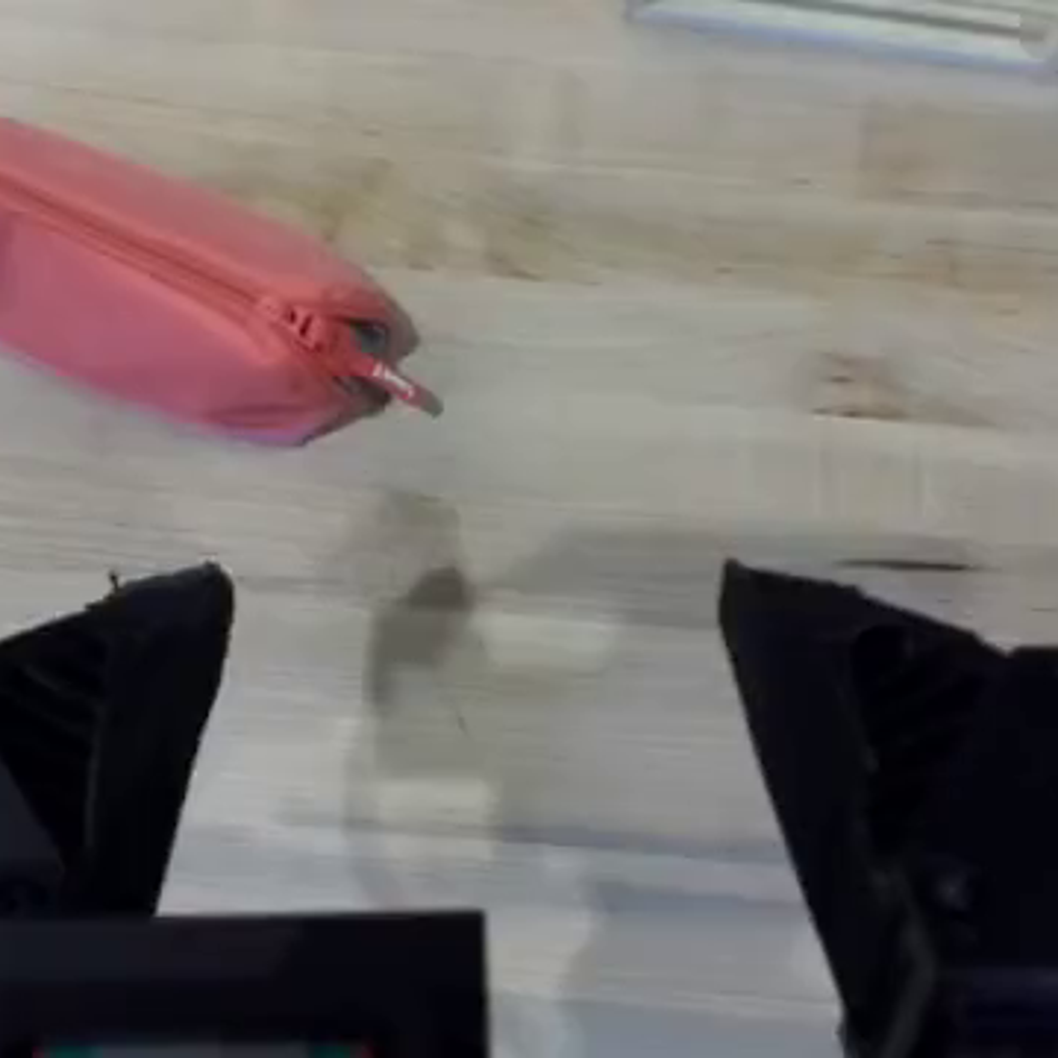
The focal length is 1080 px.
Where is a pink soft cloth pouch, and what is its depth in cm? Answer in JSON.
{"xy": [16, 233], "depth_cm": 35.4}
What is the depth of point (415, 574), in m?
0.43
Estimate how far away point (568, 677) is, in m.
0.43
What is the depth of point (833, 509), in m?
0.43
